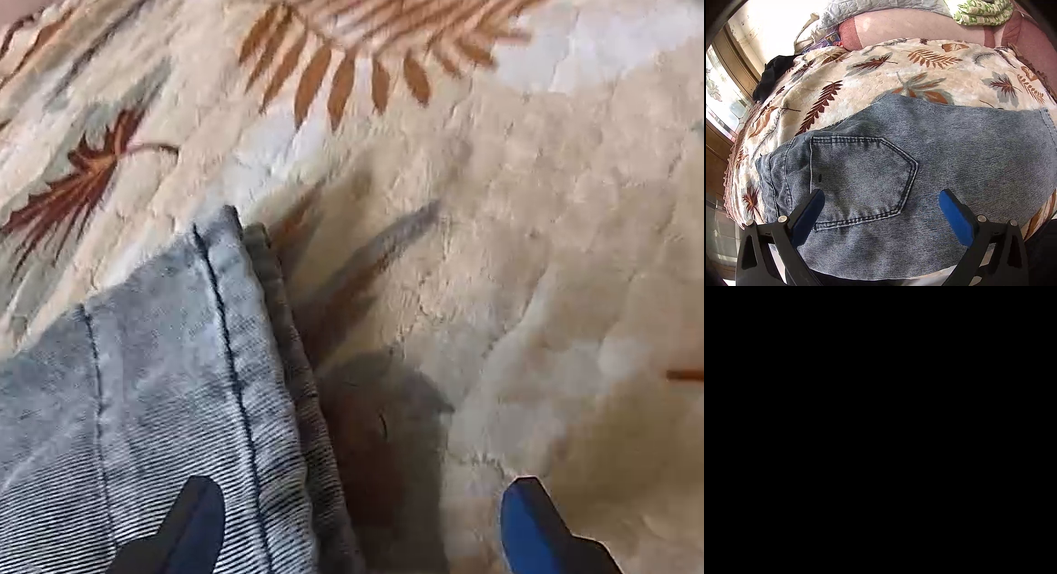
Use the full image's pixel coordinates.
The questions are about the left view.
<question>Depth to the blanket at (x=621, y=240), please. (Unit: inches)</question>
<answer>6.0 inches</answer>
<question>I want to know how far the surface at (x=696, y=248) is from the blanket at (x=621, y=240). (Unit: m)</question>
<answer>0.024 metres</answer>
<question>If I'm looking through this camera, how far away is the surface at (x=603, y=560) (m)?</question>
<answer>0.078 metres</answer>
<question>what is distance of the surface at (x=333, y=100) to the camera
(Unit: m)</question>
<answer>0.226 metres</answer>
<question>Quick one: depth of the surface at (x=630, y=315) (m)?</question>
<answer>0.139 metres</answer>
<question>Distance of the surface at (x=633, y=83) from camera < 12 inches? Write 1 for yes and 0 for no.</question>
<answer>1</answer>
